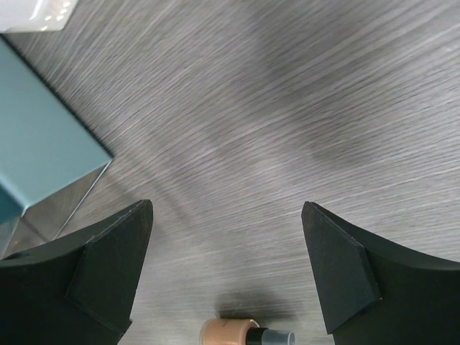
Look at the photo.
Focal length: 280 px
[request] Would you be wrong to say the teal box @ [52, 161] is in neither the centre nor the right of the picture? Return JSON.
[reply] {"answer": "no"}
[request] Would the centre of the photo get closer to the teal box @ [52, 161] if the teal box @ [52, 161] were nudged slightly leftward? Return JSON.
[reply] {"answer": "no"}
